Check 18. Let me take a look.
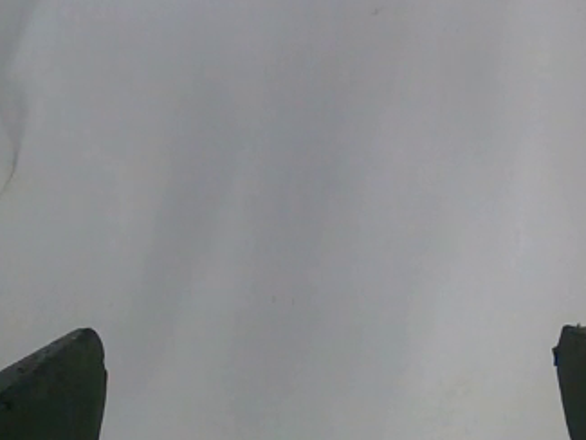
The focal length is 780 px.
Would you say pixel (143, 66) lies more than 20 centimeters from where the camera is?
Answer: Yes.
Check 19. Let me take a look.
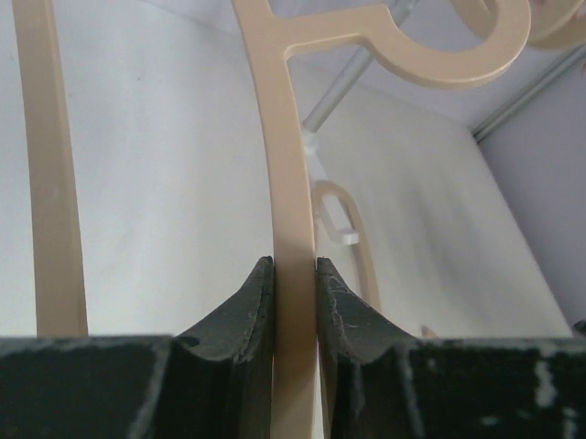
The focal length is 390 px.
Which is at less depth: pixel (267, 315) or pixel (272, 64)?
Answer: pixel (267, 315)
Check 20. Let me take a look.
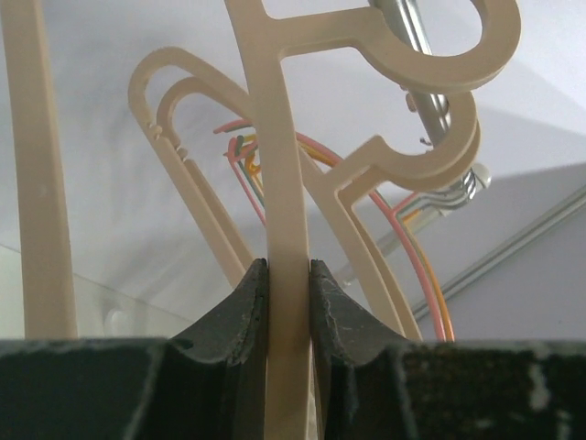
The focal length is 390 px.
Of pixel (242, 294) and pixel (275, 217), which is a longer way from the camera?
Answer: pixel (275, 217)
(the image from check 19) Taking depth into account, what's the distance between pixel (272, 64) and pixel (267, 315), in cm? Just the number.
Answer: 9.8
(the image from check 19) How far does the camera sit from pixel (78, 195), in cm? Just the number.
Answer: 41.9
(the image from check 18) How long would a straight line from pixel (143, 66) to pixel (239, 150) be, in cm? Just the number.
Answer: 6.4
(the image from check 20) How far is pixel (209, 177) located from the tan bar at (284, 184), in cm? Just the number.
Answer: 46.0
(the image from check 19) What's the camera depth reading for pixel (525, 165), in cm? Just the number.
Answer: 89.8
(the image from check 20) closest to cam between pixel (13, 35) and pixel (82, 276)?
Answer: pixel (13, 35)
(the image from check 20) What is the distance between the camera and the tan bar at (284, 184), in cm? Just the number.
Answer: 14.8
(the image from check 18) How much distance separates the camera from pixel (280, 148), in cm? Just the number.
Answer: 35.4
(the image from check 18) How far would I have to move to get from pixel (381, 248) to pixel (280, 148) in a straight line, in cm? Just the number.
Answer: 6.6
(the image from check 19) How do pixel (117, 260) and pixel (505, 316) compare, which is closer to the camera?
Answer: pixel (117, 260)
